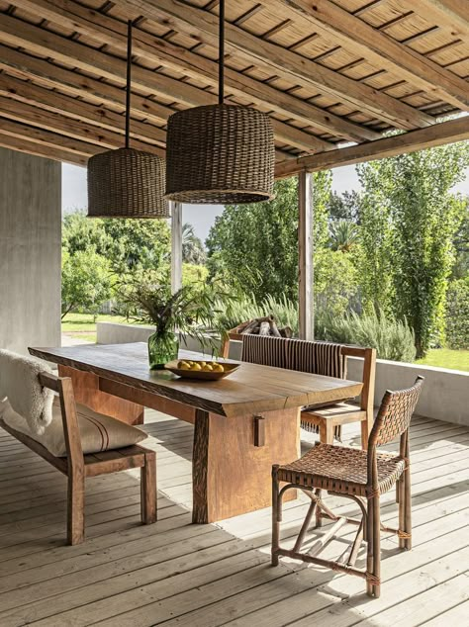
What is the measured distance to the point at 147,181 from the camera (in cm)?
362

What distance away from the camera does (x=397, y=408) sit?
2.22m

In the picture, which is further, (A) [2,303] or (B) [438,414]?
(A) [2,303]

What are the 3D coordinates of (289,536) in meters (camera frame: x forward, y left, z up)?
(2.79, -0.25, -1.03)

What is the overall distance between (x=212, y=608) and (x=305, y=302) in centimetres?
400

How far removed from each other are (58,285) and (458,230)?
6162mm

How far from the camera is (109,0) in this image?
11.5 feet

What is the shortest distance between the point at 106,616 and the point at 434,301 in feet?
25.8

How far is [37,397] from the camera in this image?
9.17 feet

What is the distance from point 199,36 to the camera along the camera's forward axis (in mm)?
3723

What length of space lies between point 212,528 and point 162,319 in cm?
120

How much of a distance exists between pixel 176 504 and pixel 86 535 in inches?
21.8

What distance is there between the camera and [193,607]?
2.18m

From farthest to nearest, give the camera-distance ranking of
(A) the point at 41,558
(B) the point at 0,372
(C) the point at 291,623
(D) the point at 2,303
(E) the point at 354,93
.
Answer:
(D) the point at 2,303
(E) the point at 354,93
(B) the point at 0,372
(A) the point at 41,558
(C) the point at 291,623

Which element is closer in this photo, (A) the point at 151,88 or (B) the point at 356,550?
(B) the point at 356,550

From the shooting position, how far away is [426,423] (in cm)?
502

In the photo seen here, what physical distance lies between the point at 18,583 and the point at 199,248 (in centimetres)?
1218

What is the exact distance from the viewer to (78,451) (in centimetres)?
274

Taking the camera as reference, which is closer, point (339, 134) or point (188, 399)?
point (188, 399)

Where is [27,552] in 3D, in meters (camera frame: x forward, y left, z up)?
(2.61, 0.90, -1.03)

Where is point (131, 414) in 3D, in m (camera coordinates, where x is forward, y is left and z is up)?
(4.86, 0.83, -0.82)

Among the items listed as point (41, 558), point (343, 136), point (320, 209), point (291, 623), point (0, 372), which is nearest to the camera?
point (291, 623)

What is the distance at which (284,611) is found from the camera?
215 cm
